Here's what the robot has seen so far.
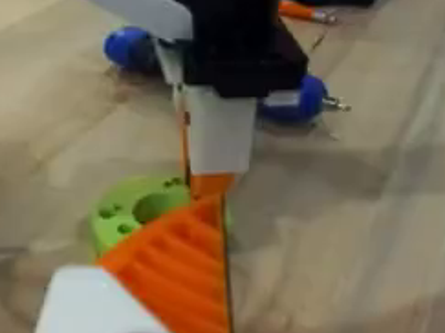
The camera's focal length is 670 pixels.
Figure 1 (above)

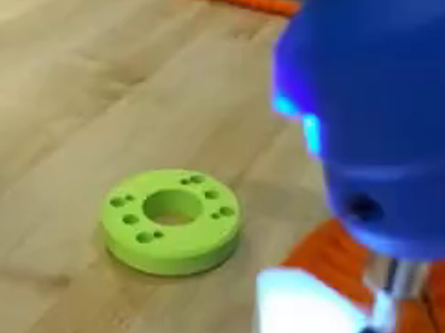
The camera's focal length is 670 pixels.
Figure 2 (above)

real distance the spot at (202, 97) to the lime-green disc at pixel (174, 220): 0.17 m
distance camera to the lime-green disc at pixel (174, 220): 0.43 m
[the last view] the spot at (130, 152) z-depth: 0.50 m
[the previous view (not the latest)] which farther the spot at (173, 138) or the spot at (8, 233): the spot at (173, 138)
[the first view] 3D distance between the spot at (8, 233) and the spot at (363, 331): 0.23 m
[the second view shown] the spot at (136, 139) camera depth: 0.52 m
